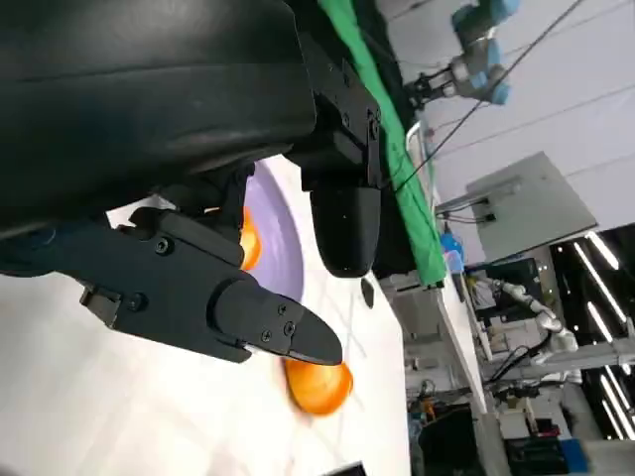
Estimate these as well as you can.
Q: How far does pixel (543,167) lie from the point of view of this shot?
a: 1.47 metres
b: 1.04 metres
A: a
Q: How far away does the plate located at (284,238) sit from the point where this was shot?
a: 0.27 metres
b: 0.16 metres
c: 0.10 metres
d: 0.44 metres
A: d
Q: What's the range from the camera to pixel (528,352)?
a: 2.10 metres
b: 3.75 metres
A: a
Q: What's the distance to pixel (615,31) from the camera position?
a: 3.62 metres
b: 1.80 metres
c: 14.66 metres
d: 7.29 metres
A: b
